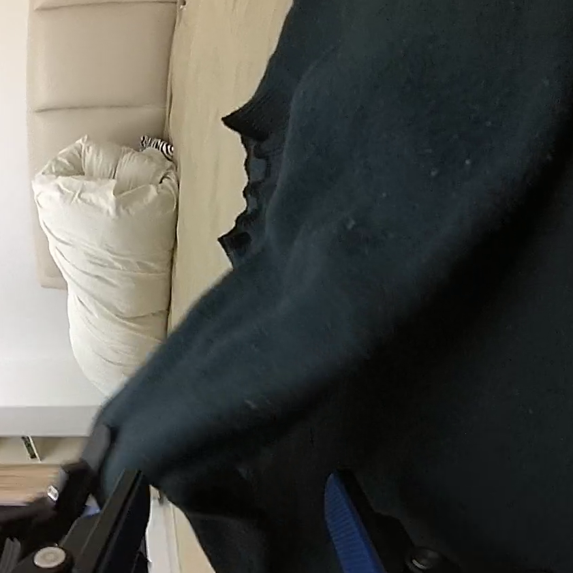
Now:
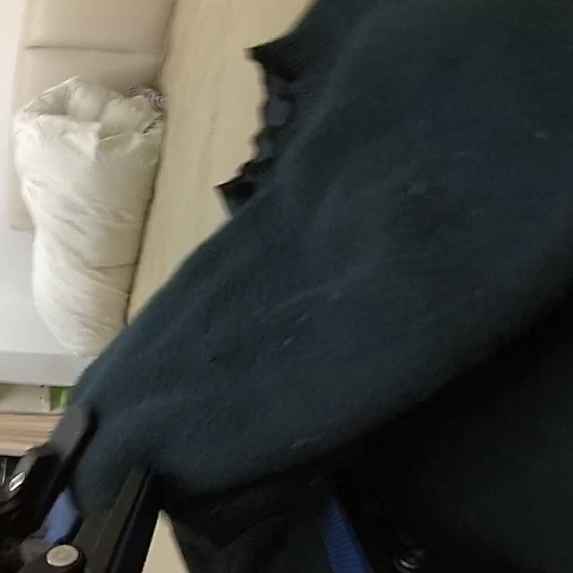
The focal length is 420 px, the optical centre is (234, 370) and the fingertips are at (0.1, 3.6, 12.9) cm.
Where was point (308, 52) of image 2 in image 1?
[270, 112]
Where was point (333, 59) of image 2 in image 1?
[287, 120]
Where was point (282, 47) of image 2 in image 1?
[248, 112]
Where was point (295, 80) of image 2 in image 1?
[264, 140]
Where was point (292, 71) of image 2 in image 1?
[261, 132]
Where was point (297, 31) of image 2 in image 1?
[257, 96]
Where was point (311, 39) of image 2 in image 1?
[270, 101]
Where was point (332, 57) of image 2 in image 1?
[287, 118]
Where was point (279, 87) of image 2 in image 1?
[253, 147]
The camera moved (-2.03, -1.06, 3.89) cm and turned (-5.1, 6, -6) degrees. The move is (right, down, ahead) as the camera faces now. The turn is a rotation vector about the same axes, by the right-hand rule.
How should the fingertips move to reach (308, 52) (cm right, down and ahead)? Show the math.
In image 1: (270, 112)
Lens distortion: too large to triangulate
Depth ~ 15.7 cm
Right of the camera ~ 3.5 cm
Down from the camera ~ -15.4 cm
From the fingertips = (right, down, depth) - fingertips = (3.5, -15.4, 15.7) - (0.1, 3.6, 12.9) = (3.4, -19.0, 2.8) cm
Between the fingers? no
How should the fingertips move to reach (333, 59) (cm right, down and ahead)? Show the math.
In image 1: (287, 120)
Lens distortion: too large to triangulate
Depth ~ 14.6 cm
Right of the camera ~ 4.4 cm
Down from the camera ~ -13.9 cm
From the fingertips = (right, down, depth) - fingertips = (4.4, -13.9, 14.6) - (0.1, 3.6, 12.9) = (4.3, -17.5, 1.7) cm
Between the fingers? no
